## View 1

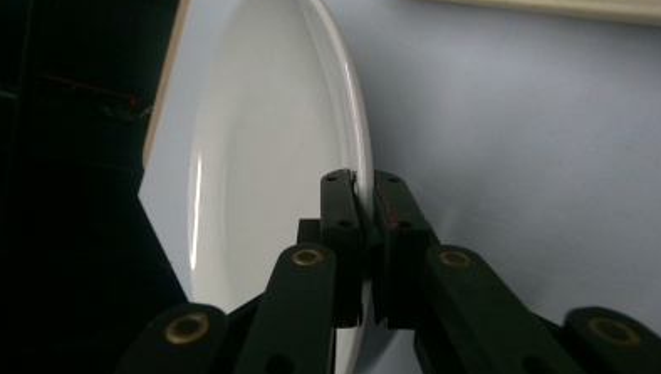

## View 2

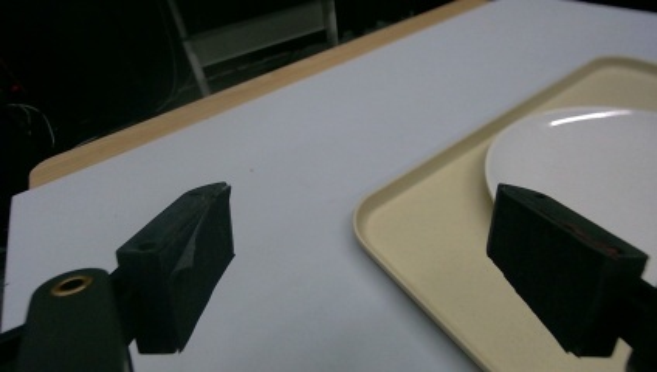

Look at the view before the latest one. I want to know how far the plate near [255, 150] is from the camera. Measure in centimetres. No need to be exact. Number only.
21
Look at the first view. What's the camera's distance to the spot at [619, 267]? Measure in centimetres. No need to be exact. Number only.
9
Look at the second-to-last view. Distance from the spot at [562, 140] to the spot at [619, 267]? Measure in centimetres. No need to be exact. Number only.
4
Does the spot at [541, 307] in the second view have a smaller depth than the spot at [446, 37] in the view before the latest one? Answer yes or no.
Yes
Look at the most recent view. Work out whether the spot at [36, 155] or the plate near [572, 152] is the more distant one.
spot at [36, 155]
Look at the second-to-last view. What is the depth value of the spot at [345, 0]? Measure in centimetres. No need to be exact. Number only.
17
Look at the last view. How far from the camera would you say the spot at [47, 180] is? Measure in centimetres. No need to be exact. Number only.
38
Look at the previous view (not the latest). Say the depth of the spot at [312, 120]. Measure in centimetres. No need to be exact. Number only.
17
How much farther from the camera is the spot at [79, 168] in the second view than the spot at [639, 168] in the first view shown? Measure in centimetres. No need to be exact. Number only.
29
